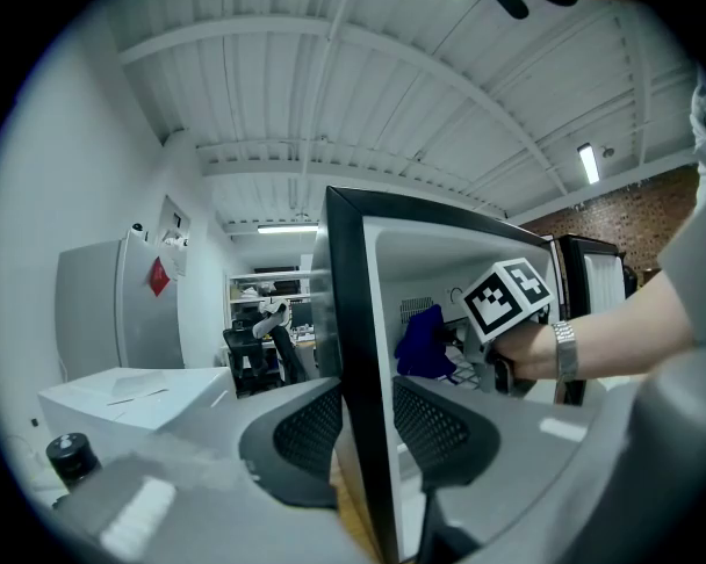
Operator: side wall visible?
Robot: Yep
